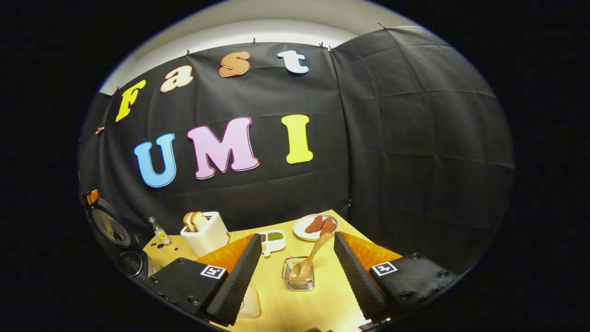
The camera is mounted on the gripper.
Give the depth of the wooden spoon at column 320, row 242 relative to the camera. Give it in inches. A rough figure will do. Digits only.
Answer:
12
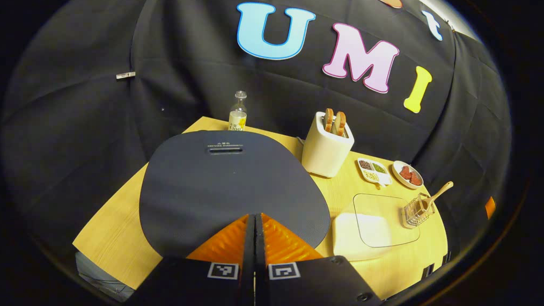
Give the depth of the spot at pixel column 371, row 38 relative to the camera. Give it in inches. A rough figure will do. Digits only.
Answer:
19
